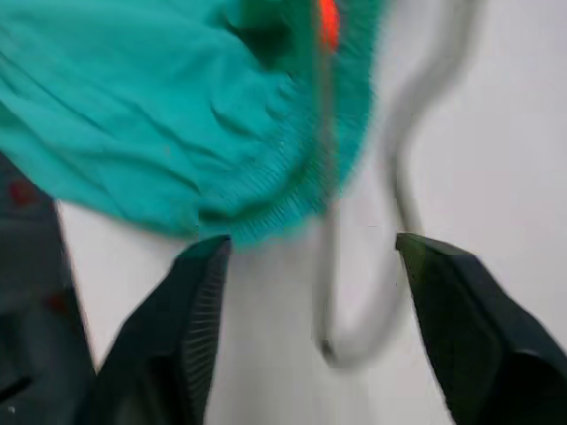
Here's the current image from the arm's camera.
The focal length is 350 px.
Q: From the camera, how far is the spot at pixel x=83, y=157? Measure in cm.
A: 16.7 cm
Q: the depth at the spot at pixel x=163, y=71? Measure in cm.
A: 18.1 cm
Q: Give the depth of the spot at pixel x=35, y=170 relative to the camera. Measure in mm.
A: 162 mm
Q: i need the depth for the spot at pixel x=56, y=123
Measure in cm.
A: 16.7 cm
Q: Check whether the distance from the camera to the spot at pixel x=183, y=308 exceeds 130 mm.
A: No
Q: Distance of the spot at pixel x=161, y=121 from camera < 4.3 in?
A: No
